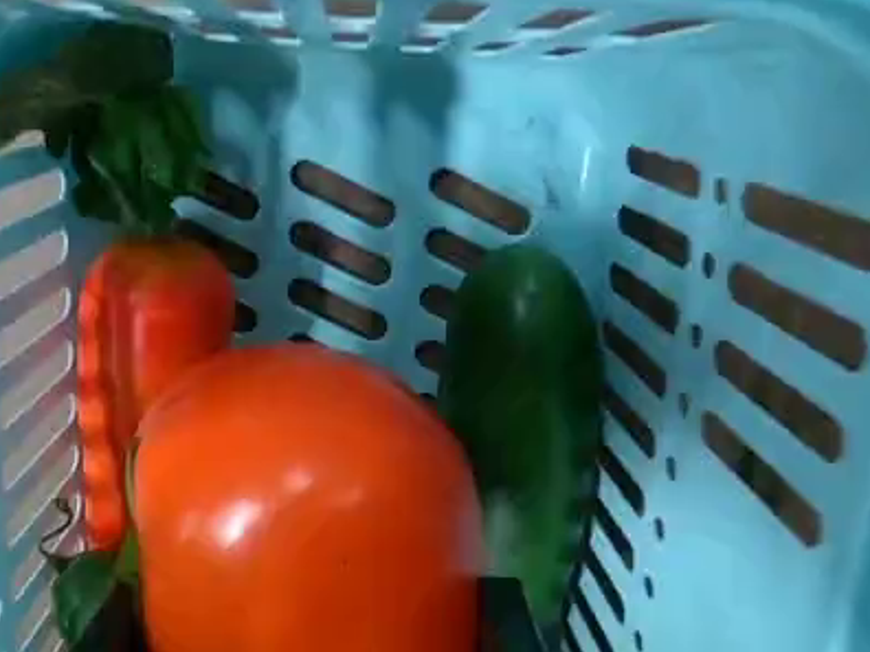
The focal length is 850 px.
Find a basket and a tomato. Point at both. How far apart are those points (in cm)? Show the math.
Basket: pixel (770, 102), depth ≈ 15.7 cm
Tomato: pixel (306, 503), depth ≈ 13.3 cm
Difference across the image ≈ 10.9 cm
Depth difference = 15.7 − 13.3 = 2.4 cm
Distance = √(difference across the image² + depth difference²) = √(10.9² + 2.4²) = 11.2 cm
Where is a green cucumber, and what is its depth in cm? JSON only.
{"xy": [521, 376], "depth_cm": 23.8}
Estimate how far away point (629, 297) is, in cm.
23.3
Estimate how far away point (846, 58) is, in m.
0.119
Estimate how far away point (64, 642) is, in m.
0.246
